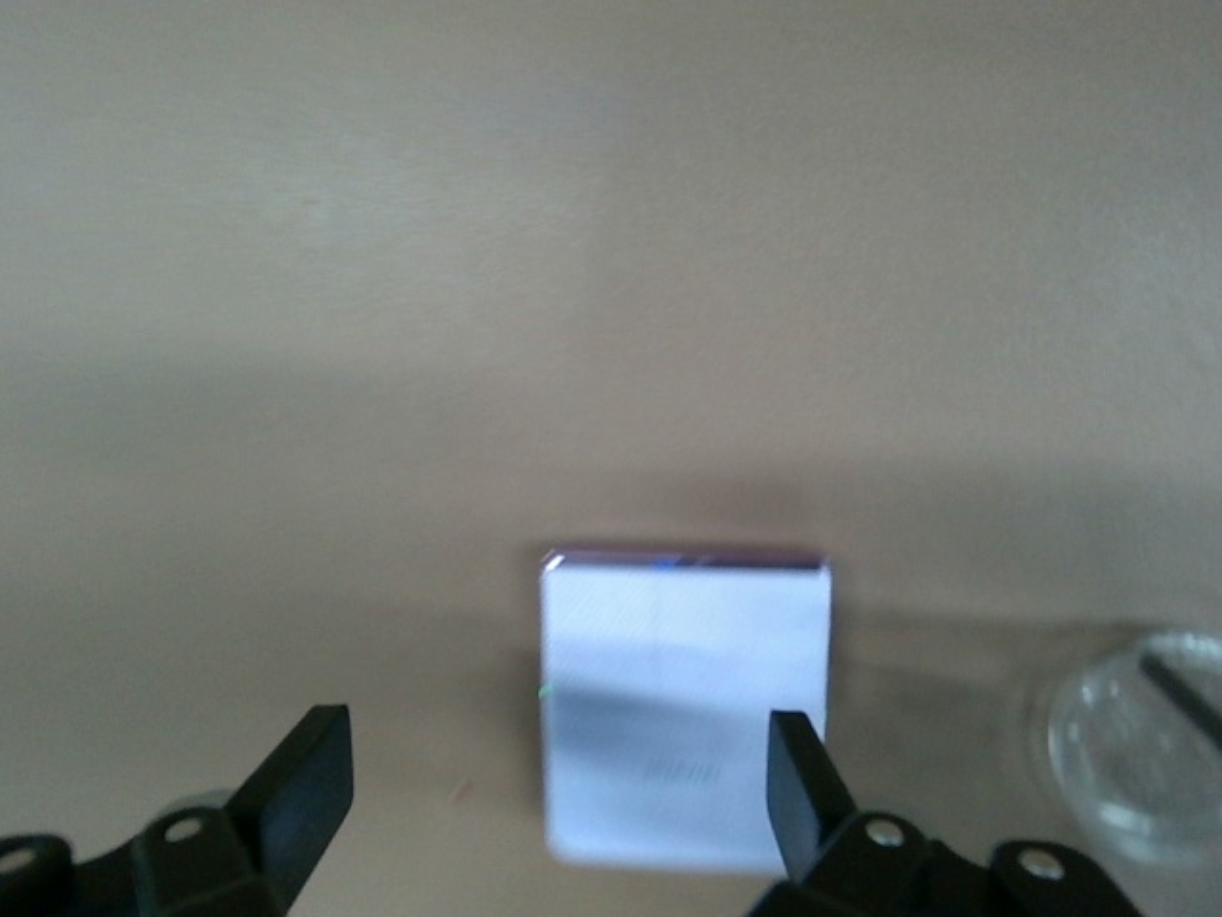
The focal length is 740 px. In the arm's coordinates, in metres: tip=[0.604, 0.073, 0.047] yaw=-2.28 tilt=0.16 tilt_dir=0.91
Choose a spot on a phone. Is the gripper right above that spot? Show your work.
Phone: pixel (673, 648)
Going straight down, the gripper lands at: (593, 671)
Offset right in the image ≈ 0.021 m
Offset up in the image ≈ 0.008 m
Image right, in the arm's axes = (cos(yaw), sin(yaw)) = (cos(-2.28), sin(-2.28)) = (-0.651, -0.759)
Image up, in the arm's axes = (-sin(yaw), cos(yaw)) = (0.759, -0.651)
Move = offset right * image right + offset up * image up = 0.021 * (-0.651, -0.759) + 0.008 * (0.759, -0.651) = (-0.008, -0.021) m
Target = tip + move = (0.604, 0.073) + (-0.008, -0.021) = (0.596, 0.052) m
Length of the move = sqrt((-0.008)^2 + (-0.021)^2) = 0.022 m
Lined up (within 0.02 m)? 0.022 >= 0.02, so no
